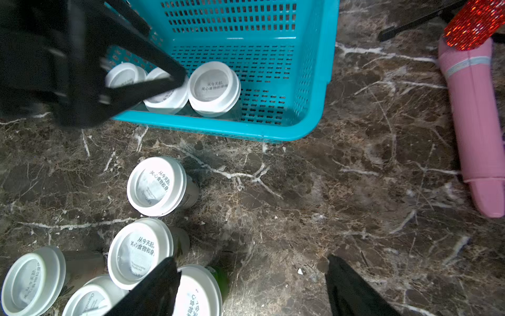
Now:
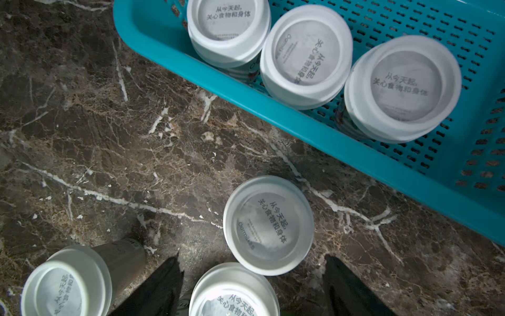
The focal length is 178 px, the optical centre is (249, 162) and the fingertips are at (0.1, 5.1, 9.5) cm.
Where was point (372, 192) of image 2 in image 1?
[250, 157]
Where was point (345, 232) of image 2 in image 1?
[239, 190]
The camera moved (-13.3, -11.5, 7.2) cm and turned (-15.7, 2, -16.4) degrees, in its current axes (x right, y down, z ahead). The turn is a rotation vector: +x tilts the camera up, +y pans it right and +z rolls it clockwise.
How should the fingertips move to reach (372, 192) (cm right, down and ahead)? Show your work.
Match in image 1: (250, 157)
Lens distortion: small
With the camera's turn undone = (250, 157) rotated by (15.7, -2, 16.4) degrees = (252, 107)
Parallax in x = 252 - 372 = -120 px
Pixels from centre = 252 - 249 = 3 px
Depth = (focal length * move right - pixels from centre * move ahead) / parallax = (178 * (-13.3) - 3 * 7.2) / (-120) = (-2367.4 - 21.6) / (-120) = -2389 / (-120) = 19.9 cm
Right of the camera ≈ 13.8 cm
Down from the camera ≈ 3.1 cm
From the fingertips = (right, down, depth) - fingertips = (13.8, 3.1, 19.9) - (0.1, 5.1, 9.5) = (13.7, -2.0, 10.4) cm
Between the fingers? no
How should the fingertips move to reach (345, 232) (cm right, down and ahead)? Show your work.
Match in image 1: (239, 190)
Lens distortion: small
With the camera's turn undone = (239, 190) rotated by (15.7, -2, 16.4) degrees = (232, 137)
Parallax in x = 232 - 345 = -113 px
Pixels from centre = 232 - 249 = -17 px
Depth = (focal length * move right - pixels from centre * move ahead) / parallax = (178 * (-13.3) - (-17) * 7.2) / (-113) = (-2367.4 - (-122.4)) / (-113) = -2245 / (-113) = 19.9 cm
Right of the camera ≈ 10.7 cm
Down from the camera ≈ 7.3 cm
From the fingertips = (right, down, depth) - fingertips = (10.7, 7.3, 19.9) - (0.1, 5.1, 9.5) = (10.6, 2.2, 10.4) cm
Between the fingers? no
